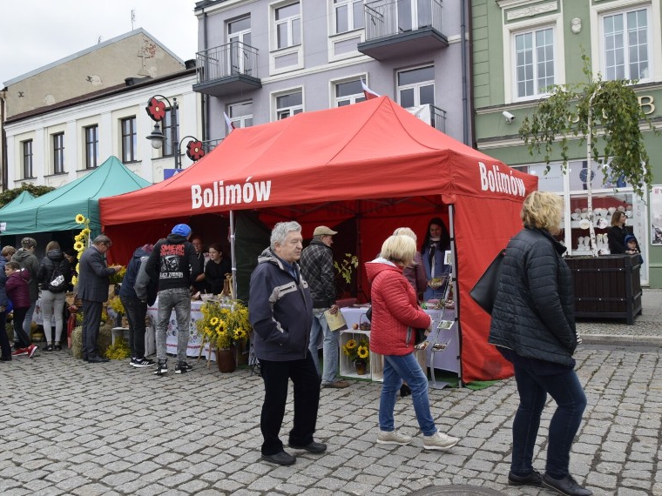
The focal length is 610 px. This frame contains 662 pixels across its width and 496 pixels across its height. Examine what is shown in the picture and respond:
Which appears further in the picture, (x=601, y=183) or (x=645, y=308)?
(x=601, y=183)

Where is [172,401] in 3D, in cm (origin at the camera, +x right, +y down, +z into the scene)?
(-159, 154, 615)

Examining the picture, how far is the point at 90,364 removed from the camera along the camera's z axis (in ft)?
27.3

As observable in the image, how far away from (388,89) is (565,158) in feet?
24.5

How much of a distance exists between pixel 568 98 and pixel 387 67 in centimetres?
792

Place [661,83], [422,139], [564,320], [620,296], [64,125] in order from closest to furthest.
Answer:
[564,320]
[422,139]
[620,296]
[661,83]
[64,125]

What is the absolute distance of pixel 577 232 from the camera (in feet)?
48.5

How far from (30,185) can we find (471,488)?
82.3 feet

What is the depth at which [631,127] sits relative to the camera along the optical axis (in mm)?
9930

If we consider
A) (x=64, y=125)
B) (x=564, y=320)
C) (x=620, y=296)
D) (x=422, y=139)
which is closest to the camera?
(x=564, y=320)

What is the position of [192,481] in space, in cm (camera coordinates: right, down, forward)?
(-91, 154, 405)

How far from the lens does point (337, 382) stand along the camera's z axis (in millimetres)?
6672

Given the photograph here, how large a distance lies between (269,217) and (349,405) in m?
4.09

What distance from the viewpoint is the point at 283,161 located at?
773cm

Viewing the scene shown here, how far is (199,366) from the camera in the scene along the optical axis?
7.90 meters

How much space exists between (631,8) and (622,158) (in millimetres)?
5901

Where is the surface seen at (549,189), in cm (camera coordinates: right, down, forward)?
(526, -142, 1474)

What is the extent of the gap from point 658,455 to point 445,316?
2594 mm

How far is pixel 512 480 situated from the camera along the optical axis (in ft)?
12.3

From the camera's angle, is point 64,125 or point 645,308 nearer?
point 645,308

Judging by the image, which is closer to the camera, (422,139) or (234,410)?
(234,410)

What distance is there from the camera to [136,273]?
26.5 feet

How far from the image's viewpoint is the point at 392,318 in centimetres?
436
